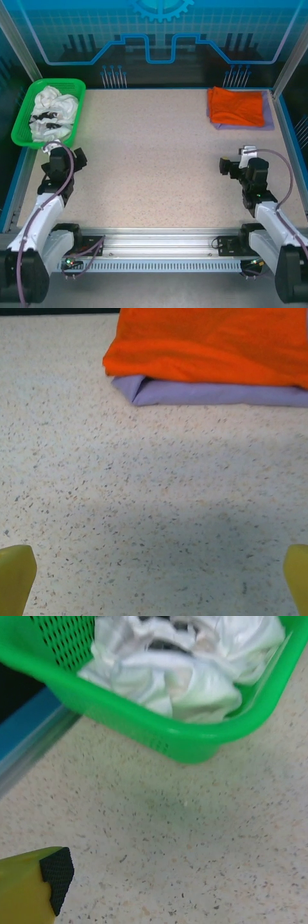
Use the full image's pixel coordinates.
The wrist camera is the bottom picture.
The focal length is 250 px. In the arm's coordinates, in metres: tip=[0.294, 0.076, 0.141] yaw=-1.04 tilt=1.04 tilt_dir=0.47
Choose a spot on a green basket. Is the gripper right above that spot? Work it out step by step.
Green basket: at (175, 738)
Spot straight below the gripper: (175, 896)
Offset right in the image: about -0.007 m
Offset up in the image: about 0.090 m
Image right, in the arm's axes = (cos(yaw), sin(yaw)) = (cos(-1.04), sin(-1.04)) = (0.506, -0.862)
Image up, in the arm's axes = (-sin(yaw), cos(yaw)) = (0.862, 0.506)
Move = offset right * image right + offset up * image up = -0.007 * (0.506, -0.862) + 0.090 * (0.862, 0.506) = (0.074, 0.052) m
Goal = tip + move = (0.294, 0.076) + (0.074, 0.052) = (0.368, 0.128) m
Length of the move = sqrt(0.074^2 + 0.052^2) = 0.090 m
Lined up (within 0.02 m)? 0.090 >= 0.02, so no
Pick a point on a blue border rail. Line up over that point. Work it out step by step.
Blue border rail: at (21, 743)
Spot straight below the gripper: (175, 896)
Offset right in the image: about -0.172 m
Offset up in the image: about 0.143 m
Image right, in the arm's axes = (cos(yaw), sin(yaw)) = (cos(-1.04), sin(-1.04)) = (0.506, -0.862)
Image up, in the arm's axes = (-sin(yaw), cos(yaw)) = (0.862, 0.506)
Move = offset right * image right + offset up * image up = -0.172 * (0.506, -0.862) + 0.143 * (0.862, 0.506) = (0.036, 0.221) m
Goal = tip + move = (0.294, 0.076) + (0.036, 0.221) = (0.330, 0.297) m
Length of the move = sqrt(0.036^2 + 0.221^2) = 0.224 m
Lined up already (within 0.02 m)? 0.224 >= 0.02, so no
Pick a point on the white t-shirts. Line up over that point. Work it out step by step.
White t-shirts: at (181, 661)
Spot straight below the gripper: (175, 896)
Offset right in the image: about -0.006 m, ignoring height (the point only appears right of the landing spot because of the viewpoint)
Offset up in the image: about 0.170 m
Image right, in the arm's axes = (cos(yaw), sin(yaw)) = (cos(-1.04), sin(-1.04)) = (0.506, -0.862)
Image up, in the arm's axes = (-sin(yaw), cos(yaw)) = (0.862, 0.506)
Move = offset right * image right + offset up * image up = -0.006 * (0.506, -0.862) + 0.170 * (0.862, 0.506) = (0.144, 0.091) m
Goal = tip + move = (0.294, 0.076) + (0.144, 0.091) = (0.438, 0.167) m
Length of the move = sqrt(0.144^2 + 0.091^2) = 0.170 m
Lined up already (within 0.02 m)? 0.170 >= 0.02, so no
